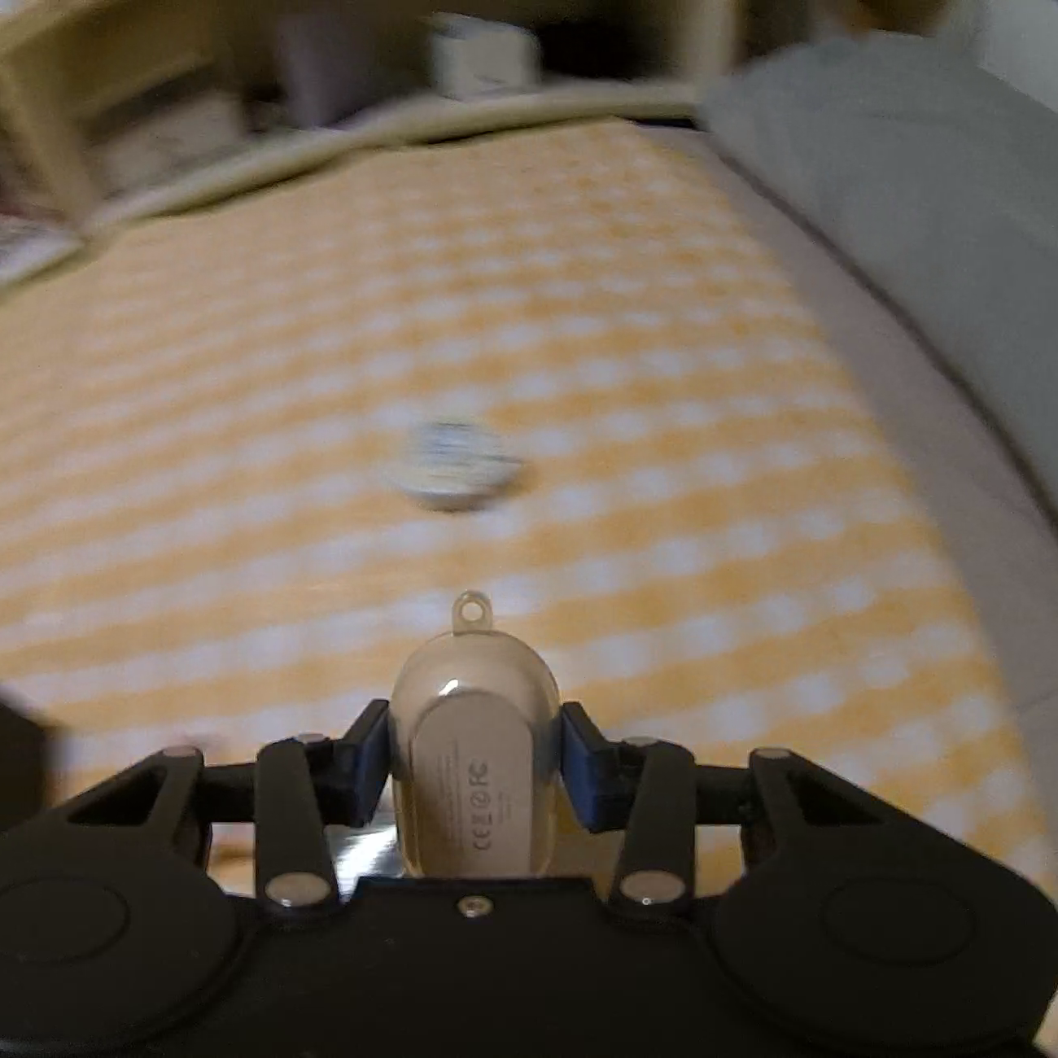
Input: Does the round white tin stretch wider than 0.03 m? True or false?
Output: True
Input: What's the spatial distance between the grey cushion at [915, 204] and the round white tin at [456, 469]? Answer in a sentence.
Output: The grey cushion and the round white tin sit about 0.362 m from each other.
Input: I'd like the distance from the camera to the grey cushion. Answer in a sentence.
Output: Measured from the camera, the grey cushion is 0.273 m away.
